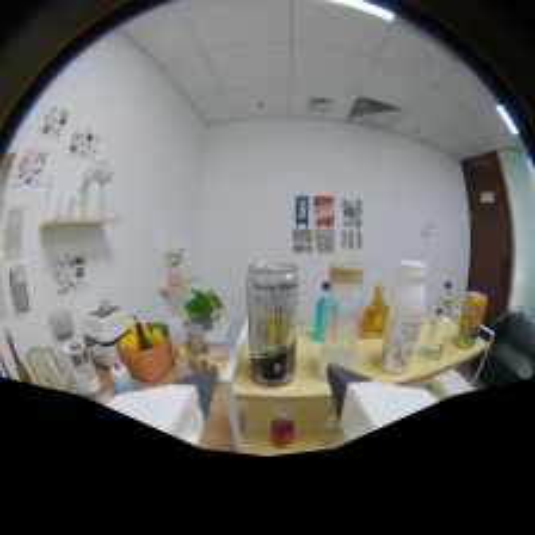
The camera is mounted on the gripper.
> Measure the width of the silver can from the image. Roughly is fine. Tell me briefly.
I'd put it at 47mm.
